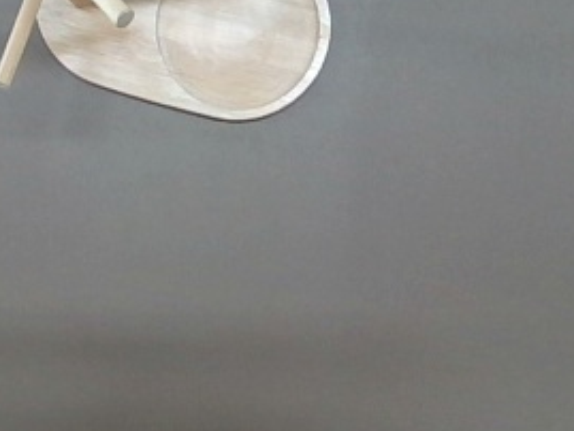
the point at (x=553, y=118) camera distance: 64.7 cm
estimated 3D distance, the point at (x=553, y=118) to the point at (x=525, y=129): 2.2 cm
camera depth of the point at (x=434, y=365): 65.1 cm
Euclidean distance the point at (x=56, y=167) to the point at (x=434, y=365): 32.5 cm
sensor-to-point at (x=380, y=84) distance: 63.0 cm
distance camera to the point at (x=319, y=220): 63.2 cm
